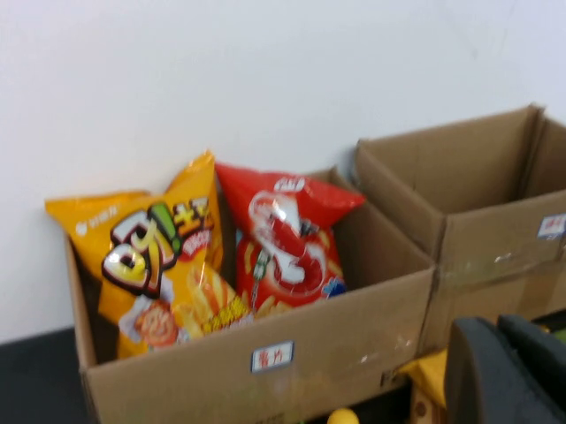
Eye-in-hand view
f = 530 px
Identify the one closer to the camera: the point at x=358, y=340 or the point at x=377, y=103.
Should be the point at x=358, y=340.
What's the distance from my viewpoint to the point at x=145, y=89? No need to be exact.
Around 0.53 metres.
Say whether the point at x=472, y=69 is located less than 0.3 metres from the camera that shot this. Write 1 for yes and 0 for no.
0
How long would a straight line from the point at x=358, y=340 to the point at x=47, y=145 be? No need to be exact.
I'd say 0.35 metres.
Find the distance between the point at x=377, y=103 and the point at x=145, y=89. No need to be exact.
~0.28 metres
I'd like to know the distance between the point at x=307, y=351 and the point at x=472, y=69. No need to be exact.
Around 0.43 metres.
is the point at x=307, y=351 further away than 0.3 metres from cam
Write 1 for yes and 0 for no.
1
